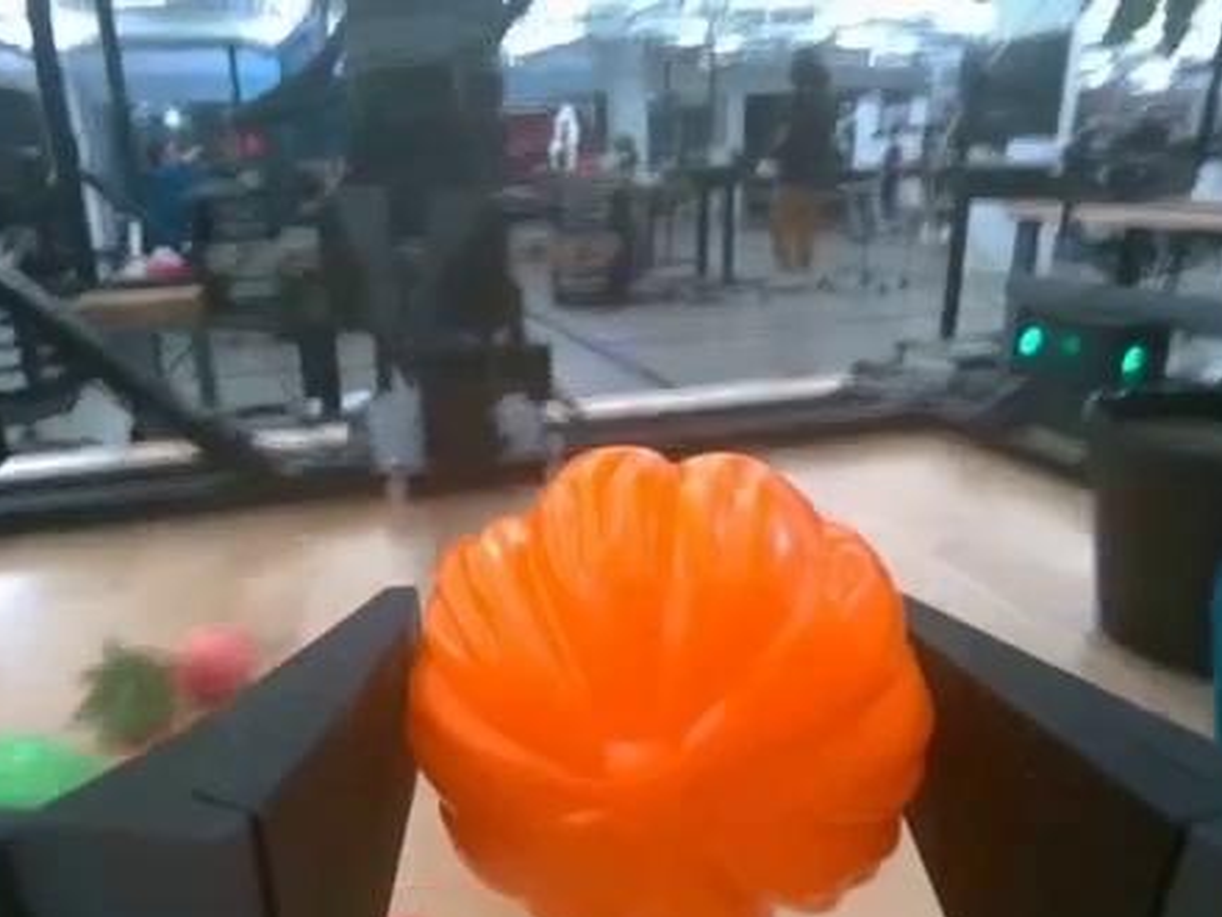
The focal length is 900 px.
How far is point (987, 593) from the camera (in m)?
0.447
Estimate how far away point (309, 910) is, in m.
0.066
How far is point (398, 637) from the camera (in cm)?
8.7
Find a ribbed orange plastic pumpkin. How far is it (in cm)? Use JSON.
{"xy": [673, 698], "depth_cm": 7.6}
